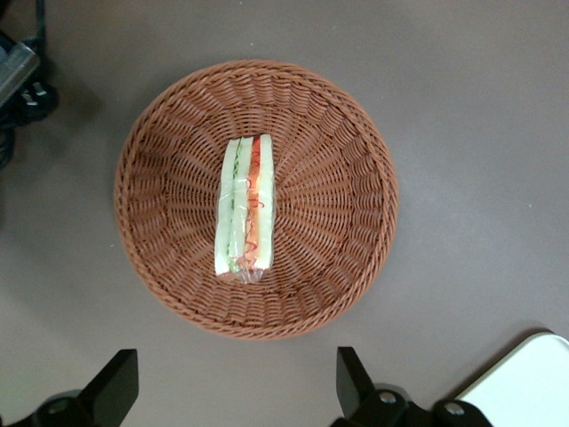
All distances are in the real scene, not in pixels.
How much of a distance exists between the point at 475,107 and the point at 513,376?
0.342m

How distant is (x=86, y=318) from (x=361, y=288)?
0.354 m

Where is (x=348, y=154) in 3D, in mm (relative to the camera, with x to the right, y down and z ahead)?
(67, -69, 372)

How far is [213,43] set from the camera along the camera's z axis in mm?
374

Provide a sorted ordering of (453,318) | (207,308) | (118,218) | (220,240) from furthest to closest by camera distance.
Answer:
1. (453,318)
2. (207,308)
3. (118,218)
4. (220,240)

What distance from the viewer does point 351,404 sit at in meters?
0.122

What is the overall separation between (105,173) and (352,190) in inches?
11.45

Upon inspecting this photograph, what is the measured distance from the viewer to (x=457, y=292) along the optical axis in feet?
1.396

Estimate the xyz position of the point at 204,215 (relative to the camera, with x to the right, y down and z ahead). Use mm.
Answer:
(-95, -3, 399)

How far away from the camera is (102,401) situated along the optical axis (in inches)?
4.27

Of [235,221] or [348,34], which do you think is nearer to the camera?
[235,221]

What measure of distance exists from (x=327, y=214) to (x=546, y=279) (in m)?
0.284

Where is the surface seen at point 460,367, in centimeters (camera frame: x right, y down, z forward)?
(22.5, 19.5, 44.6)

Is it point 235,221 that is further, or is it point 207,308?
point 207,308

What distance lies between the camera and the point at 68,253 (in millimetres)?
429

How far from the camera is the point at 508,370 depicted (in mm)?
439

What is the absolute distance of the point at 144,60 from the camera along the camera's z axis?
1.246 ft

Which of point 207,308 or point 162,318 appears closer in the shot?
point 207,308

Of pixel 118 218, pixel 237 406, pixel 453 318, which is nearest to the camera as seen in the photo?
pixel 118 218

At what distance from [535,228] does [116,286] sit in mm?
519

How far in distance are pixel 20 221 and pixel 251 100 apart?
32.2 cm

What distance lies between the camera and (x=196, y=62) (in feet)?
1.243

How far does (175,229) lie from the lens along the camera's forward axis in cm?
40.5
